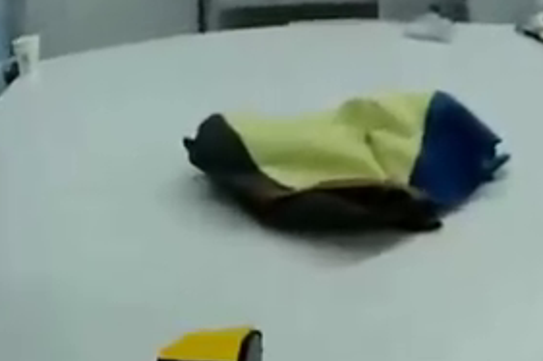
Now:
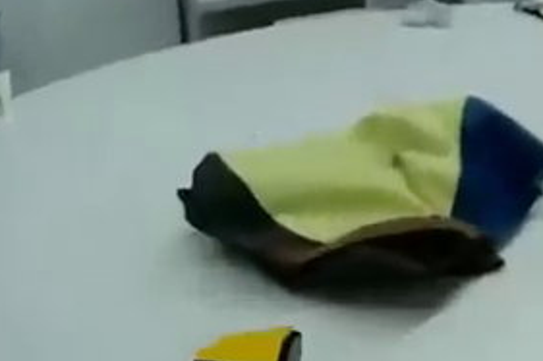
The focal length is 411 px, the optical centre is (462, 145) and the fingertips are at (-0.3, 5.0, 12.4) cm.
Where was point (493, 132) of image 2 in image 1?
[453, 121]
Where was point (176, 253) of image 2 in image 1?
[174, 191]
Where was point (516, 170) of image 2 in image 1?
[468, 154]
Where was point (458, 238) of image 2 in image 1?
[402, 196]
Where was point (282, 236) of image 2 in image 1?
[264, 180]
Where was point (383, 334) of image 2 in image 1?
[332, 264]
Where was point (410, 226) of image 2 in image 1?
[363, 183]
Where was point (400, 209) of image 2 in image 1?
[362, 172]
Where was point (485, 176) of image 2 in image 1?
[441, 156]
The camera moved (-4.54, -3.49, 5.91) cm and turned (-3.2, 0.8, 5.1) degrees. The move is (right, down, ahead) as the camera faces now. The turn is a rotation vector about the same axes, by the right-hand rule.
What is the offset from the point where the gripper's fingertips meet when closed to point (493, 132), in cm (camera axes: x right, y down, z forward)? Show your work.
Same point in image 1: (453, 121)
Lens distortion: small
With the camera's turn undone = (453, 121) rotated by (3.2, -0.8, -5.1) degrees = (444, 99)
Parallax in x = 444 - 493 = -49 px
Pixels from centre = 444 - 462 = -18 px
Depth = (focal length * move right - pixels from centre * move ahead) / parallax = (411 * (-4.54) - (-18) * 5.91) / (-49) = (-1865.94 - (-106.38)) / (-49) = -1759.56 / (-49) = 35.9 cm
Right of the camera = (x - centre x) * depth / focal length = (493 - 462) * 35.9 / 411 = 2.7 cm
Down from the camera = (y - centre y) * depth / focal length = (132 - 145) * 35.9 / 411 = -1.1 cm
From the fingertips = (right, down, depth) - fingertips = (2.7, -1.1, 35.9) - (-0.3, 5.0, 12.4) = (3.0, -6.1, 23.5) cm
Would closing now pinch that exact spot? no
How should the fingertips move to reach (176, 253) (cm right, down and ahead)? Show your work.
Same point in image 1: (174, 191)
Lens distortion: too large to triangulate
Estimated depth: about 25.5 cm
Right of the camera: about -22.2 cm
Down from the camera: about 8.4 cm
From the fingertips = (right, down, depth) - fingertips = (-22.2, 8.4, 25.5) - (-0.3, 5.0, 12.4) = (-21.9, 3.4, 13.1) cm
Would closing now pinch that exact spot? no
